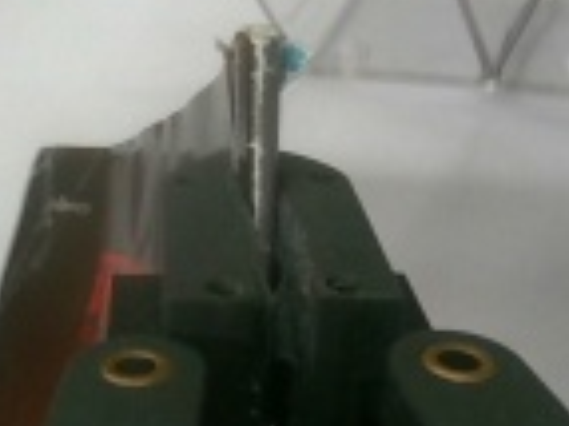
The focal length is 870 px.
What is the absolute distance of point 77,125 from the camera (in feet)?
1.250

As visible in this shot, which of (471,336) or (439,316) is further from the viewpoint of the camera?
(439,316)

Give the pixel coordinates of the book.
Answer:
[252,97]

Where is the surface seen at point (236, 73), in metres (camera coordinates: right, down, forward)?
(-0.006, -0.018, 0.109)

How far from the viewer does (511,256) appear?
0.256 meters

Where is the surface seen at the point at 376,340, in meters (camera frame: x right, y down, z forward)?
(0.008, 0.011, 0.081)

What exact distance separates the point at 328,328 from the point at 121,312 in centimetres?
2.1

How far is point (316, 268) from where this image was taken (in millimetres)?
84

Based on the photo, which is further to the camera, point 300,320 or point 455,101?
point 455,101

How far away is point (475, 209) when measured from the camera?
0.270 m

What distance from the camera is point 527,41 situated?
0.295 meters

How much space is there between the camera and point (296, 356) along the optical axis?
0.086m

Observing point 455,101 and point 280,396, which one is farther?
point 455,101

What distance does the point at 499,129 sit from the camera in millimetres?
284

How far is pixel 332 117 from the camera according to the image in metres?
0.317

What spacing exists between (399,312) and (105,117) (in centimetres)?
31.1

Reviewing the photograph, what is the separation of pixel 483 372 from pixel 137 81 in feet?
1.070
